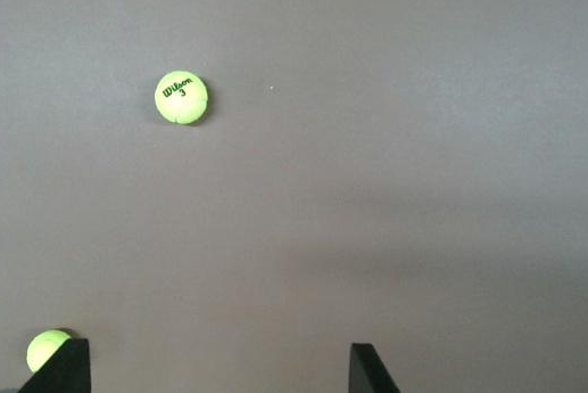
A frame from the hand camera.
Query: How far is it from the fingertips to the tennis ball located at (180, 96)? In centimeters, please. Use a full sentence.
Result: The separation between the fingertips and the tennis ball located at (180, 96) measures 45.0 centimeters.
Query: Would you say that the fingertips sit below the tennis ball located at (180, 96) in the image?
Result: Yes.
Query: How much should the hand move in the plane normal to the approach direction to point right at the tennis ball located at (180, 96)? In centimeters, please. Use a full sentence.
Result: To center the tennis ball located at (180, 96) on the tool axis, the gripper moves 7.7 centimeters to the left and 16.0 centimeters up.
